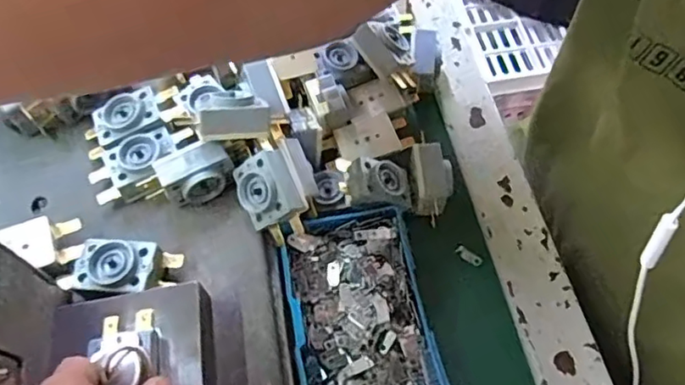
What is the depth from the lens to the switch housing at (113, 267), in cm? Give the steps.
Edge pixels: (63, 264), (184, 264)
Physical size across the view ≈ 6.1 cm
Size in the image = 184 − 63 = 121 px
Focal length ≈ 570 px
Depth = focal length × physical size ÷ size in the image = 570 × 6.1 ÷ 121 = 28.7 cm
